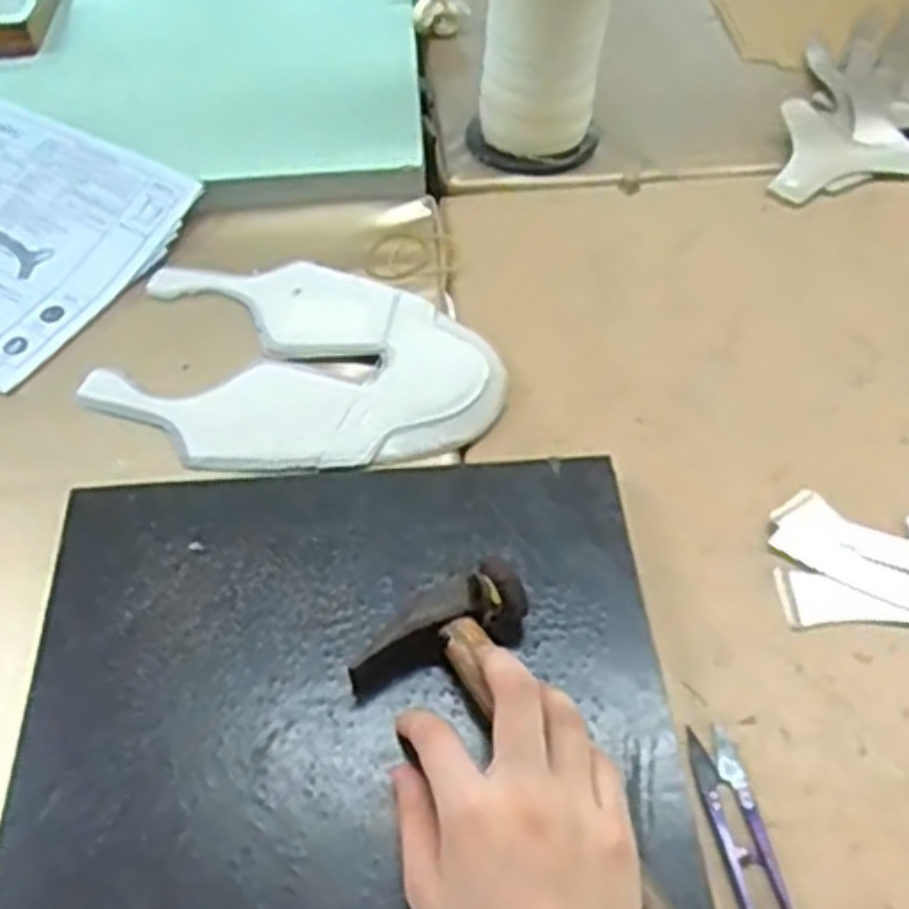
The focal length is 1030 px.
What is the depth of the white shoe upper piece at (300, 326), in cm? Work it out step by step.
Edges: (84, 378), (506, 376)
True span ≈ 26.1 cm
Span in the image = √((506 − 84)² + (378 − 376)²) = 422 px
Distance = focal length × true span ÷ span in the image = 1030 × 26.1 ÷ 422 = 63.7 cm
